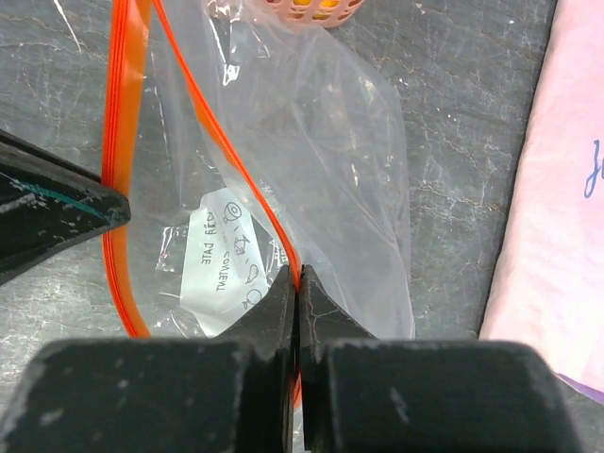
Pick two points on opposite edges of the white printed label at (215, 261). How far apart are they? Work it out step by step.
Actual span ~ 6.3 cm
Opposite edges: (183, 271), (259, 250)
Apparent span = sqrt((259 - 183)**2 + (271 - 250)**2) = 79 px
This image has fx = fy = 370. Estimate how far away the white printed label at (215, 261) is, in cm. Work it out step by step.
Depth = focal length * actual span / apparent span = 370 * 6.3 / 79 = 29.5 cm
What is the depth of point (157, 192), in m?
0.29
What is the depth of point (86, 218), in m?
0.13
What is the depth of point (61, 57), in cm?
27.4
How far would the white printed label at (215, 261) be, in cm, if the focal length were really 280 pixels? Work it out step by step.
Depth = focal length * actual span / apparent span = 280 * 6.3 / 79 = 22.3 cm
